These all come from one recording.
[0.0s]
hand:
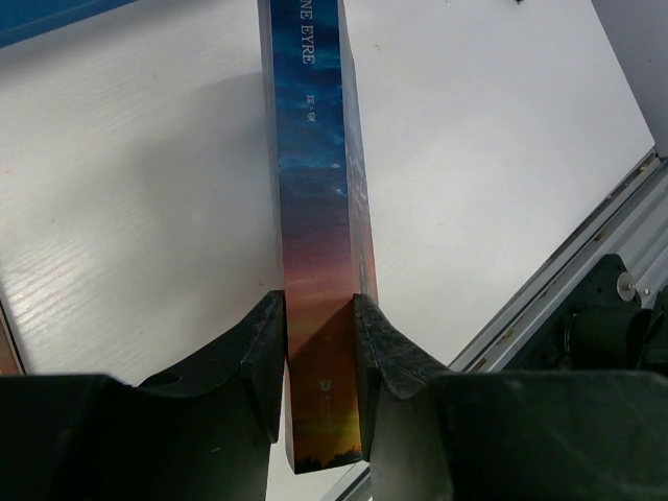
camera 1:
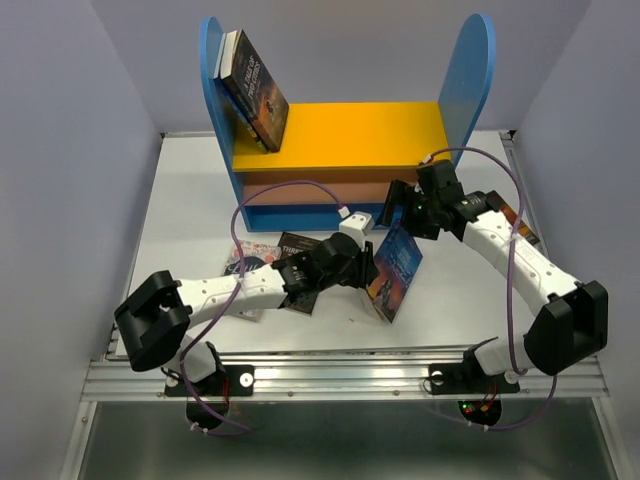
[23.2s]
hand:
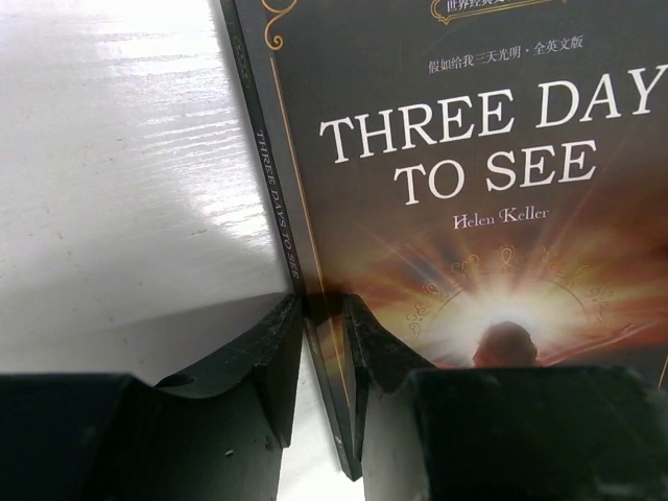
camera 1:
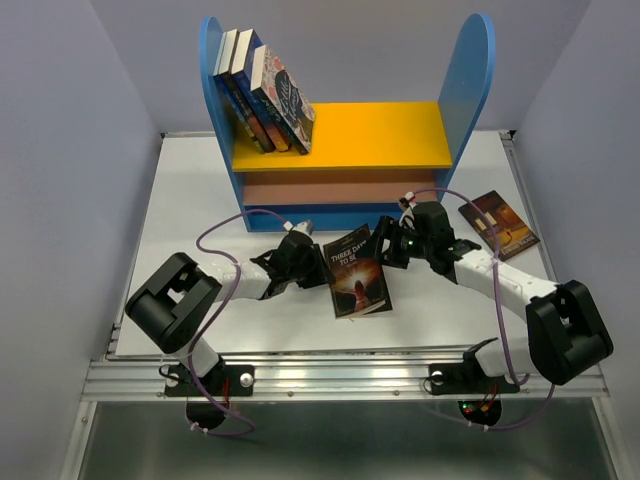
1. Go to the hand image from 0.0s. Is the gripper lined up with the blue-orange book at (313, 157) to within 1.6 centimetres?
No.
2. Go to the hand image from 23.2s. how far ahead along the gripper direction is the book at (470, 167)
Roughly 1.9 centimetres.
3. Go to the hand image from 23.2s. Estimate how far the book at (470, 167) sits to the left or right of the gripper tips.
Right by 4.7 centimetres.
